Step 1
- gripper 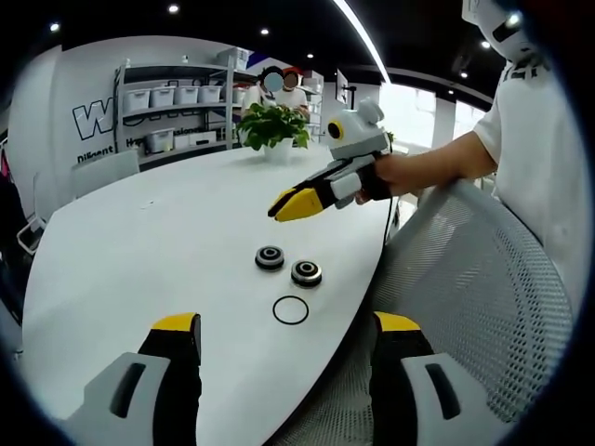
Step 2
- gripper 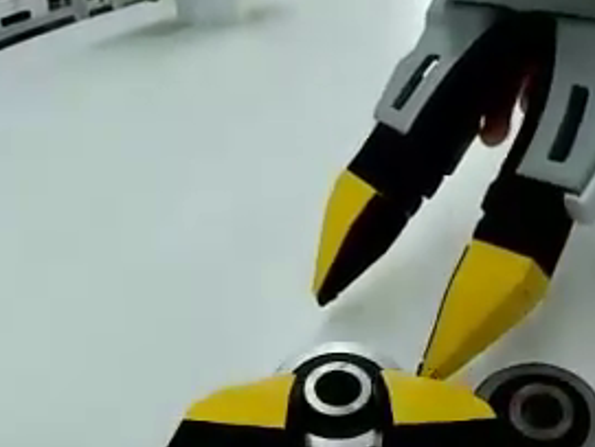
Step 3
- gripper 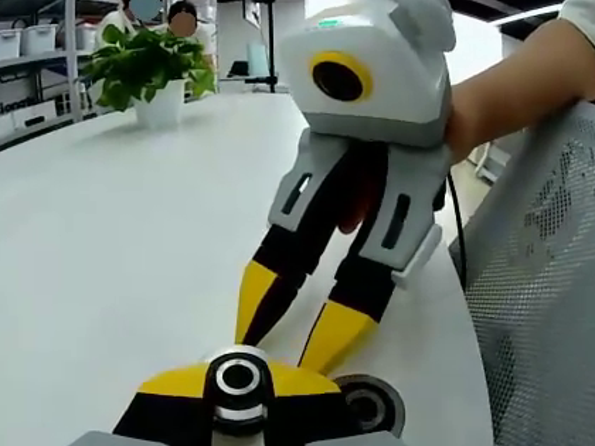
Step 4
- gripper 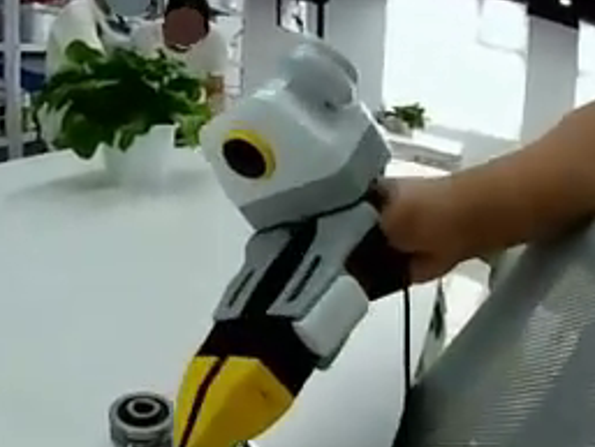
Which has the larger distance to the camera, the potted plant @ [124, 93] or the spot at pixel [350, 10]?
The spot at pixel [350, 10], I'd say.

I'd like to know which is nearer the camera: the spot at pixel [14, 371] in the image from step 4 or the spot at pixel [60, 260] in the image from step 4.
The spot at pixel [14, 371] in the image from step 4 is closer to the camera.

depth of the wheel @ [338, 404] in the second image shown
13.0 centimetres from the camera.

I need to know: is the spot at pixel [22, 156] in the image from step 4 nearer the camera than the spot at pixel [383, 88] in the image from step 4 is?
Yes

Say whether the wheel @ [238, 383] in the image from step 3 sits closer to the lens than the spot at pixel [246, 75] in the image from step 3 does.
Yes

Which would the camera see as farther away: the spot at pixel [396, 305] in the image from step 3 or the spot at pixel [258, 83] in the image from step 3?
Looks like the spot at pixel [258, 83] in the image from step 3.

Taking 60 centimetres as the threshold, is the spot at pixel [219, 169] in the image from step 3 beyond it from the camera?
No

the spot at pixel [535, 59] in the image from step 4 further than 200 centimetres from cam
Yes

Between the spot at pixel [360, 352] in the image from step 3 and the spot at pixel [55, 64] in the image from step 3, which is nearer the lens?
The spot at pixel [360, 352] in the image from step 3, by the look of it.

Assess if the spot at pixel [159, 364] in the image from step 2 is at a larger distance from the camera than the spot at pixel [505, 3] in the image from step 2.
Yes

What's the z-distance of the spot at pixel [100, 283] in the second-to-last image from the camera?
The depth is 18.0 centimetres.

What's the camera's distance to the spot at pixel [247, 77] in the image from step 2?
45.2 centimetres from the camera.

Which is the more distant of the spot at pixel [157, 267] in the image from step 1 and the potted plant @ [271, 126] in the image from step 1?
That would be the potted plant @ [271, 126] in the image from step 1.

